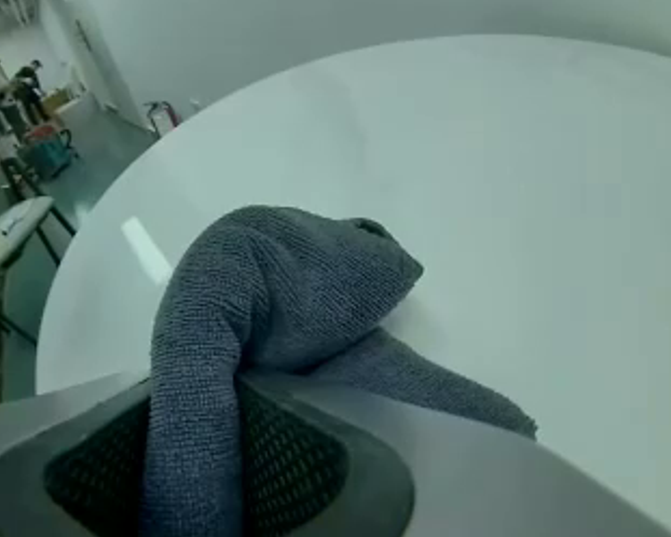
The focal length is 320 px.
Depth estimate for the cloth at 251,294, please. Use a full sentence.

The cloth at 251,294 is at a depth of 0.099 meters.

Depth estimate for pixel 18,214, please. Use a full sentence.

Pixel 18,214 is at a depth of 0.779 meters.

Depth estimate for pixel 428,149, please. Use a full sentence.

Pixel 428,149 is at a depth of 0.214 meters.

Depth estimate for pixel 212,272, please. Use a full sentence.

Pixel 212,272 is at a depth of 0.095 meters.

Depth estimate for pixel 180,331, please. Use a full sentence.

Pixel 180,331 is at a depth of 0.087 meters.

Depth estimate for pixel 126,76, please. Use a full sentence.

Pixel 126,76 is at a depth of 1.727 meters.

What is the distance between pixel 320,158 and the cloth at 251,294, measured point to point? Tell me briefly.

Straight-line distance, pixel 320,158 to the cloth at 251,294: 0.150 meters.

